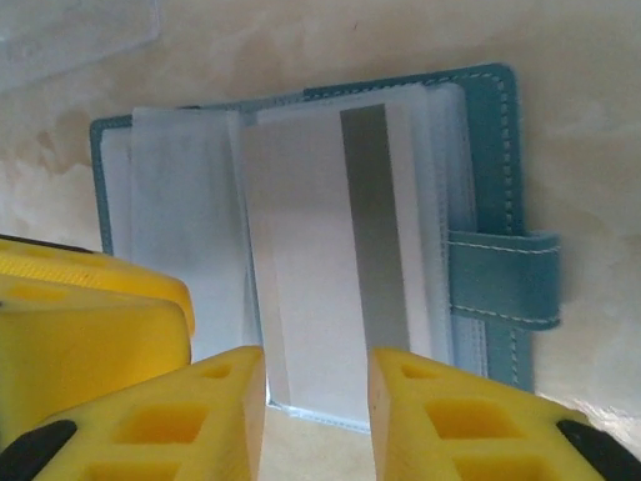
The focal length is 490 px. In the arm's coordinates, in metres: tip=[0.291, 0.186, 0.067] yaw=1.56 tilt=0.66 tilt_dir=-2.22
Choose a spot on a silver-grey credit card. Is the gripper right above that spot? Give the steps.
Silver-grey credit card: at (321, 257)
Spot straight below the gripper: (398, 312)
Offset right in the image ≈ -0.024 m
Offset up in the image ≈ 0.012 m
Image right, in the arm's axes = (cos(yaw), sin(yaw)) = (cos(1.56), sin(1.56)) = (0.011, 1.000)
Image up, in the arm's axes = (-sin(yaw), cos(yaw)) = (-1.000, 0.011)
Move = offset right × image right + offset up × image up = -0.024 × (0.011, 1.000) + 0.012 × (-1.000, 0.011) = (-0.012, -0.024) m
Target = tip + move = (0.291, 0.186) + (-0.012, -0.024) = (0.279, 0.162) m
Distance to move = √((-0.012)² + (-0.024)²) = 0.027 m
Lined up (within 0.02 m)? 0.027 ≥ 0.02, so no
